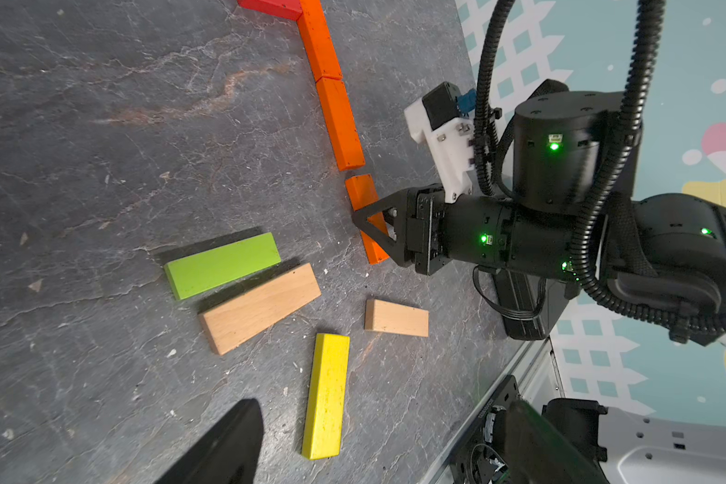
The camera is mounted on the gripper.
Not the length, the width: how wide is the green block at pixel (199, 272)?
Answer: 2.4 cm
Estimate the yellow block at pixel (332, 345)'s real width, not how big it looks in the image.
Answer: 3.0 cm
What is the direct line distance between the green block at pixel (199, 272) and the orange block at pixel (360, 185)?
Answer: 17.6 cm
